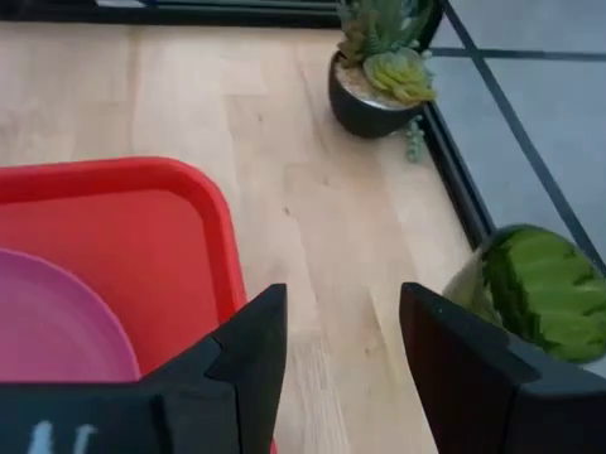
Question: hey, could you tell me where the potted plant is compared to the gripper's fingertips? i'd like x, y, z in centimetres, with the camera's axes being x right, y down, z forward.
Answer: (6.4, -16.4, 26.4)

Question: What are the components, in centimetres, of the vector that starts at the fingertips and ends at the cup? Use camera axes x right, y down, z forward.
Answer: (15.0, 2.4, 15.9)

